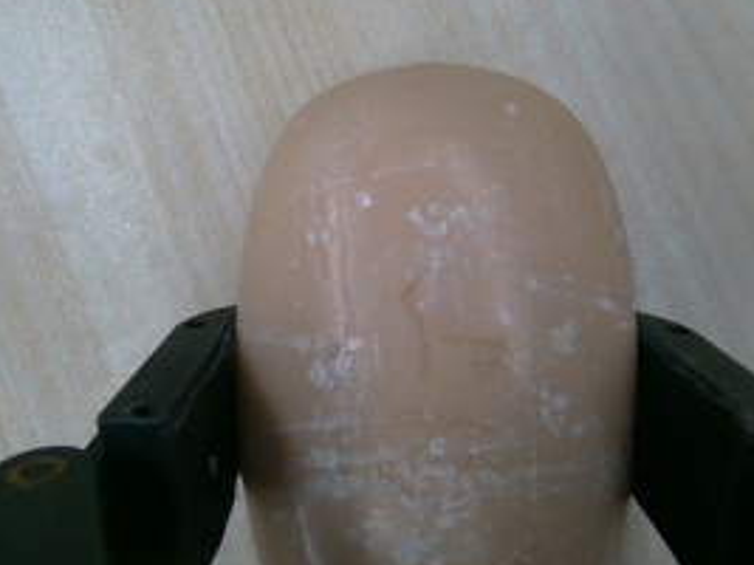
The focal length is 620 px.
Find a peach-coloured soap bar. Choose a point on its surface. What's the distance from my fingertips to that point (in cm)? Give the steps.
Where the fingertips would meet: pixel (414, 337), depth ≈ 11.2 cm
Peach-coloured soap bar: pixel (436, 295), depth ≈ 6.9 cm
Ahead = object depth - fingertip depth = 6.9 - 11.2 = -4.3 cm
Right of the fingertips ≈ -0.1 cm
Down from the fingertips ≈ -0.7 cm
Total distance = sqrt(ahead^2 + right^2 + down^2) = sqrt((-4.3)^2 + (-0.1)^2 + (-0.7)^2) = 4.4 cm
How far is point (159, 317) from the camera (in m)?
0.11
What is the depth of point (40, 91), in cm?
10.6
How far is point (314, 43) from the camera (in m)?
0.10
